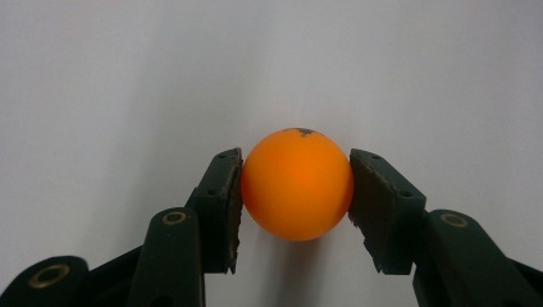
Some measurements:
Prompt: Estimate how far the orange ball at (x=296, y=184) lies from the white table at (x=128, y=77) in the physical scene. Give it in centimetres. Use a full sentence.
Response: The real-world distance between the white table at (x=128, y=77) and the orange ball at (x=296, y=184) is approximately 14.0cm.

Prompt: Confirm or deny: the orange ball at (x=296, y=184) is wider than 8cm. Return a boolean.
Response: False

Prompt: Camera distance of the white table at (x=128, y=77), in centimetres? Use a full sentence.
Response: The range from the camera to the white table at (x=128, y=77) is 16.6cm.

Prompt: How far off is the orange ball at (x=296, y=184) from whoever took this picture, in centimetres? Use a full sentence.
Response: From where the picture was taken, the orange ball at (x=296, y=184) is about 7.7cm away.

